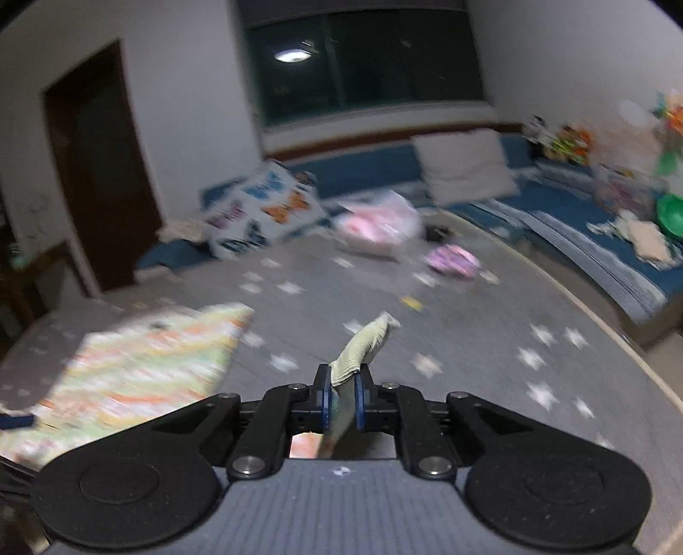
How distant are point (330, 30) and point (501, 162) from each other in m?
1.81

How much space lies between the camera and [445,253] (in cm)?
44.9

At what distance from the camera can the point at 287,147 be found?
7.371 ft

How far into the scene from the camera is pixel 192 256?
59.62 inches

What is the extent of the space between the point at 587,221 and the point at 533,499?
1664 millimetres

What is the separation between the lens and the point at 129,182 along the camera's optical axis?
1.91 metres

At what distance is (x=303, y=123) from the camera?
7.269 ft

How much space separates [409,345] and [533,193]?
6.179 ft

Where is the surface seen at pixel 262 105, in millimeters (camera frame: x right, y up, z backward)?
(-661, 1590, -2260)

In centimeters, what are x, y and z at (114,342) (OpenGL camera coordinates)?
(-38.4, -7.9, -43.4)

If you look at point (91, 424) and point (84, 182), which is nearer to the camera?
point (91, 424)

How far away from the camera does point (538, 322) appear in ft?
0.96

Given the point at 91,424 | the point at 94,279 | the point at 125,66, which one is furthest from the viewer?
the point at 94,279

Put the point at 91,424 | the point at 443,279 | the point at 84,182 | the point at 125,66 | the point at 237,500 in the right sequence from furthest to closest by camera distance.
the point at 84,182
the point at 125,66
the point at 443,279
the point at 91,424
the point at 237,500

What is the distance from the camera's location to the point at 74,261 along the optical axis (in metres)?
1.95

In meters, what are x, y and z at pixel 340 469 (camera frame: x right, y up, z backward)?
(0.000, -0.034, -0.055)

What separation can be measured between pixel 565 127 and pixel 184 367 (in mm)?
2378

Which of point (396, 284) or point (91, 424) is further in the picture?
point (396, 284)

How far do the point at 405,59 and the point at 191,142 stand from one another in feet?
6.33

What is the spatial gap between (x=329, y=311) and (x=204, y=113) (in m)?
1.96

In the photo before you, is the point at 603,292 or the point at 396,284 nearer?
the point at 396,284

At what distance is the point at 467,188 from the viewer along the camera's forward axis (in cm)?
173.4

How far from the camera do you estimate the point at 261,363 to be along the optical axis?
329mm
